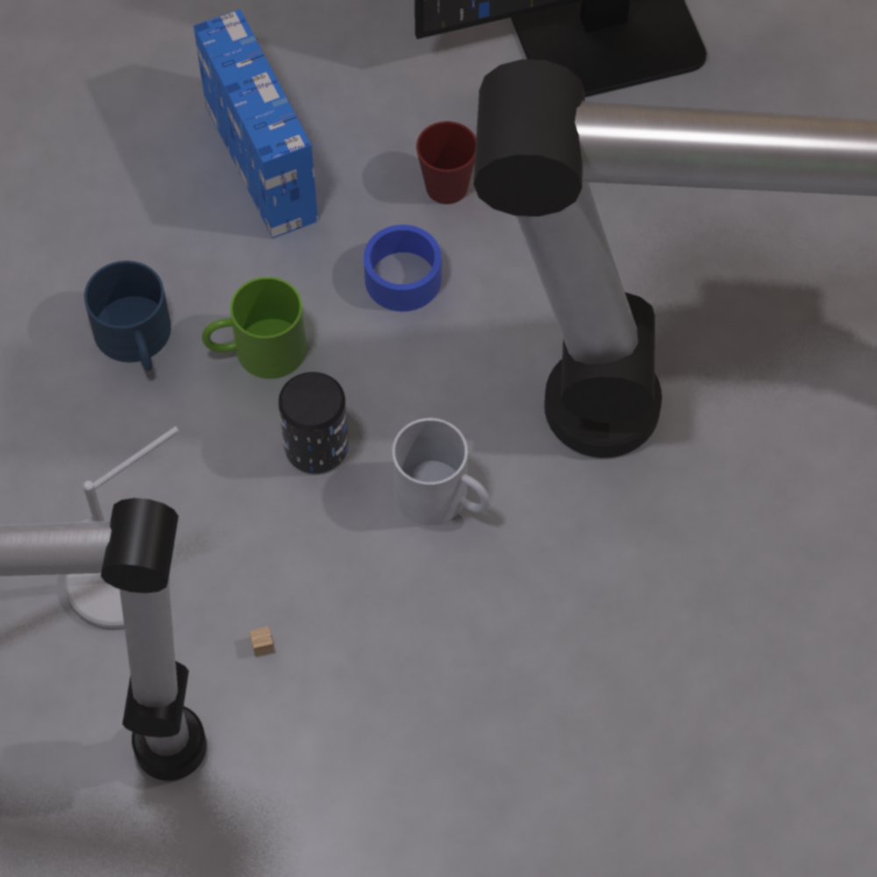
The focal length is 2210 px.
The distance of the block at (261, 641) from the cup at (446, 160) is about 67 cm.
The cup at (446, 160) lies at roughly 270 cm from the camera.
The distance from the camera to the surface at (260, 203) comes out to 265 cm.
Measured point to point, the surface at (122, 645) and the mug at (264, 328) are 43 cm apart.
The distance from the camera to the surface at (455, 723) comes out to 237 cm.
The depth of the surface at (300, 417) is 242 cm.
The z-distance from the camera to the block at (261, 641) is 239 cm.
